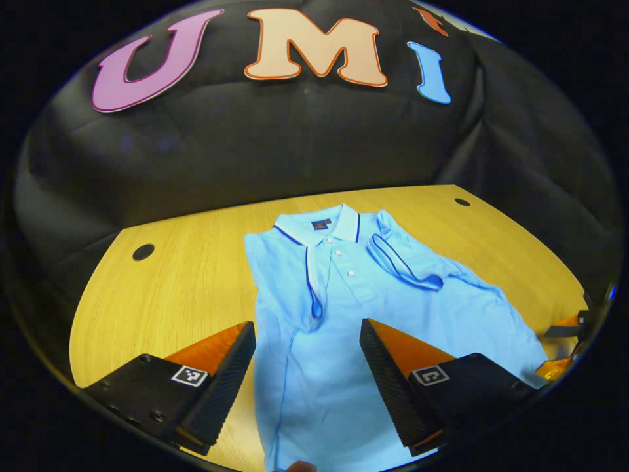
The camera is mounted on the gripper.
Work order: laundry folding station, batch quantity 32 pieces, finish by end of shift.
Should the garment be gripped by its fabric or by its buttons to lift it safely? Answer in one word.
Fabric
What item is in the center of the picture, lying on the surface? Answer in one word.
Shirt
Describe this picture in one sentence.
A light blue polo shirt is spread out on a wooden table between two gripper fingers, with a black cloth and colorful letters behind it.
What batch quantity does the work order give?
32 pieces
Which is closer to where the photo was taken from, the table at (185, 288) or the spot at (143, 326)?
the spot at (143, 326)
Estimate the real-world distance between the spot at (143, 326) and the table at (185, 288). A rough figure will do.
10 cm
How far is it from the spot at (340, 310) over to the spot at (144, 227)? A rough figure will do.
50 cm
Let me know the depth of the spot at (340, 310). A rough figure will do.
23 cm
